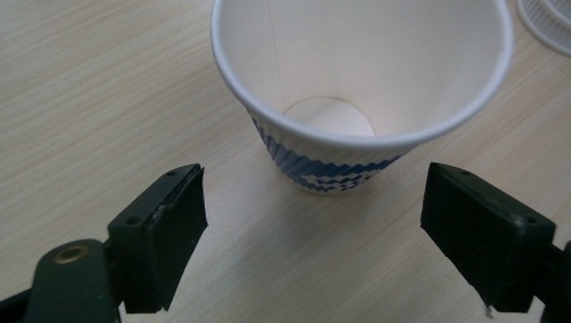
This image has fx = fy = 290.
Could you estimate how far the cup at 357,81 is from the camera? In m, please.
0.156
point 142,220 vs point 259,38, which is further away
point 259,38
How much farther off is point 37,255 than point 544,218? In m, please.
0.082
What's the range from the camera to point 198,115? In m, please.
0.171
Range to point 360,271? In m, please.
0.142
